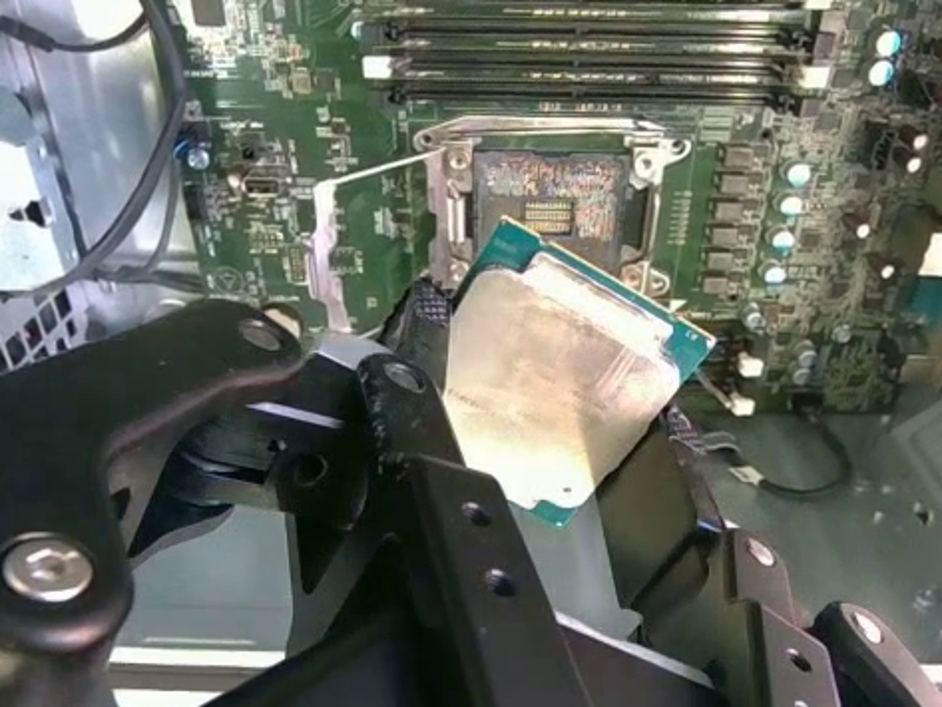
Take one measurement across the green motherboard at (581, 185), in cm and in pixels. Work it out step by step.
Physical size: about 28.3 cm
Endpoints: (186, 185), (925, 185)
Apparent size = 925 - 186 = 739 px
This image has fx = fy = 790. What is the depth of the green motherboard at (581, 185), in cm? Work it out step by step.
Depth = focal length * physical size / apparent size = 790 * 28.3 / 739 = 30.3 cm
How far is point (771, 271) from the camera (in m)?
0.31
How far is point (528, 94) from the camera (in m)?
0.28
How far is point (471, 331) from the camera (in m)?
0.14
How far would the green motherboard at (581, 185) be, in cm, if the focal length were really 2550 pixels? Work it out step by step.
Depth = focal length * physical size / apparent size = 2550 * 28.3 / 739 = 97.7 cm
